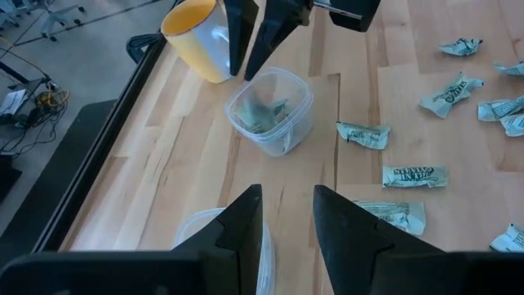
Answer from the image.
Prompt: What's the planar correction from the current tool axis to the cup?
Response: 9.8 centimetres to the left, then 8.3 centimetres up

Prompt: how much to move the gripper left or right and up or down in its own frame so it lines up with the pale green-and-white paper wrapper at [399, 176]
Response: 10.9 centimetres to the right, then 4.7 centimetres down

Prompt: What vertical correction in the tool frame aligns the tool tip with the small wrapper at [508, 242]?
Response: 7.3 centimetres down

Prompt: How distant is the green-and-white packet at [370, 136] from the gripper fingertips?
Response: 18.9 centimetres

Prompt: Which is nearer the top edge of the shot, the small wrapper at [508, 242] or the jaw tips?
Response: the jaw tips

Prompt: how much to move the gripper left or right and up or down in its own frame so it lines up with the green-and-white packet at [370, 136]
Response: 9.7 centimetres to the right, then 2.3 centimetres down

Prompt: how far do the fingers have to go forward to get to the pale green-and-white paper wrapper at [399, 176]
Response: 11.6 centimetres

